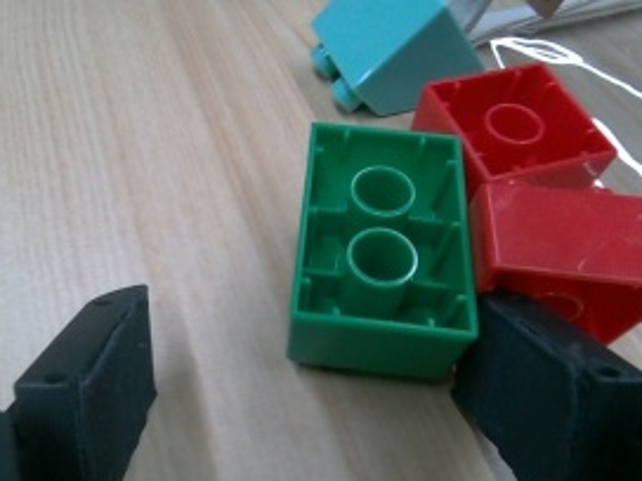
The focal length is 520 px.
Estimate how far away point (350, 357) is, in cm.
10.0
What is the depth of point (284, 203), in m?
0.13
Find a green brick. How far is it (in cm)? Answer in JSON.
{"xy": [383, 300], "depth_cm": 8.3}
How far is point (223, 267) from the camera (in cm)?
12.0
